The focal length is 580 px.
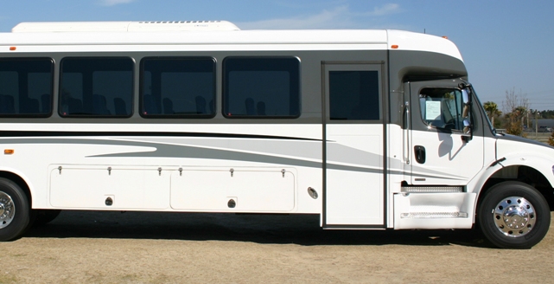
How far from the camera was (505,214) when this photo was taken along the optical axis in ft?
28.0

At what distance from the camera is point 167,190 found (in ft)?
28.5

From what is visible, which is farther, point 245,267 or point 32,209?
point 32,209

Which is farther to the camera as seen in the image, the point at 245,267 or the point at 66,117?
the point at 66,117

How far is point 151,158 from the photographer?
8695 mm

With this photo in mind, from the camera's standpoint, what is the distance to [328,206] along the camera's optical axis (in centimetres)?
852

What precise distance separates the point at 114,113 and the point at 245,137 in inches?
79.7

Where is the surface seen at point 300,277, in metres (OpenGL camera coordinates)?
(0.28, -1.62, -6.95)

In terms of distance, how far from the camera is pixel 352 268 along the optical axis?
7434 mm

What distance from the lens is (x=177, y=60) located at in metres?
8.74

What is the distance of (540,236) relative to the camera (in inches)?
333

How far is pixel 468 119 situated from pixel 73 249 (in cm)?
609

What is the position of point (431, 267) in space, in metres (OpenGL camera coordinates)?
(1.99, -1.62, -7.48)

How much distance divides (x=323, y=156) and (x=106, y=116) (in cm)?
331

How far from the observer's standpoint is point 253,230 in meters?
10.2

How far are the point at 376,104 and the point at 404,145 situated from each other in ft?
2.42

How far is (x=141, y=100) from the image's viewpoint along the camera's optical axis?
28.7ft

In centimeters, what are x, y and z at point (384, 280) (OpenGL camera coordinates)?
(126, -164, -684)

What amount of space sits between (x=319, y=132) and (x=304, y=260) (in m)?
1.86

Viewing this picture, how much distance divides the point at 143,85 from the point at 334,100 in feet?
9.47
